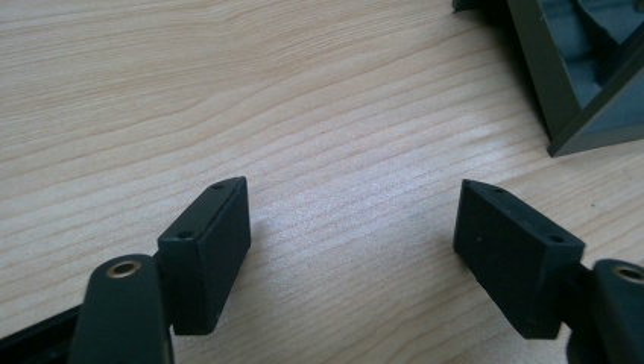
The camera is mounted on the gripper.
Between the spot at pixel (536, 158) and the spot at pixel (571, 313), the object deeper in the scene is the spot at pixel (536, 158).
The real-world distance between the spot at pixel (480, 322) and the spot at pixel (117, 65) is approximately 17.3 cm.
Out of the spot at pixel (230, 46) and the spot at pixel (480, 322), closest to the camera is the spot at pixel (480, 322).
Along the camera's viewing axis, the spot at pixel (380, 214) is 11.2 cm out.
The distance separating the spot at pixel (301, 266) and the spot at pixel (536, 158) is roughly 9.7 cm.
The spot at pixel (230, 46) and the spot at pixel (571, 313) sit about 15.5 cm from each other.
